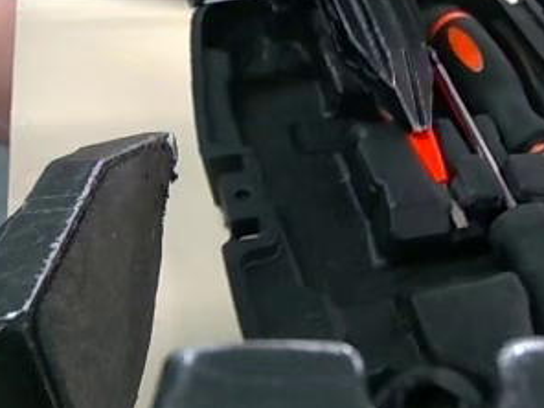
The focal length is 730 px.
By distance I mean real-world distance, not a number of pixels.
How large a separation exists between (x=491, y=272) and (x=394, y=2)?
10.5 centimetres

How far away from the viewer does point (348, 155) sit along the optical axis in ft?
0.84

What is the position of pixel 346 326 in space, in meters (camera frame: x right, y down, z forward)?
(0.021, 0.034, 0.207)

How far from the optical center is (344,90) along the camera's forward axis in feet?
0.89

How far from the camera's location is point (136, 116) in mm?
283

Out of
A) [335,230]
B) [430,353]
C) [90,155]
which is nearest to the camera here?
[90,155]

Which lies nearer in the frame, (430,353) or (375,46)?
(430,353)

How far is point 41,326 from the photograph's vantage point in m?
0.06

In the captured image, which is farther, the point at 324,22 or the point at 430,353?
the point at 324,22

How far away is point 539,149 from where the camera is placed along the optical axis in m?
0.26

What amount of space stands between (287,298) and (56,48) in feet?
0.56

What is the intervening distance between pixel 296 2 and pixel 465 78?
76 mm

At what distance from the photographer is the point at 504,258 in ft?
0.72

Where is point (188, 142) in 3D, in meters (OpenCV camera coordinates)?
(-0.030, -0.023, 0.273)

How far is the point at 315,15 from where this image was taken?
29.0cm

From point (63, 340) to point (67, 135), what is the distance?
0.727 ft

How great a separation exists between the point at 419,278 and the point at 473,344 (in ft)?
0.11

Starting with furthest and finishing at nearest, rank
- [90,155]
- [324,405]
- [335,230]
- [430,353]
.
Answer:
[335,230] → [430,353] → [90,155] → [324,405]

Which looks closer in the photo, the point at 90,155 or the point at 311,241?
the point at 90,155

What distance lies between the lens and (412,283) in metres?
0.22

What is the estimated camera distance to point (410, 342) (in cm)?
20.3

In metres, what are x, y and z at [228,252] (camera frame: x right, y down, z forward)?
(-0.012, 0.013, 0.209)

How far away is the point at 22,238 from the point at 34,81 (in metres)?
0.24
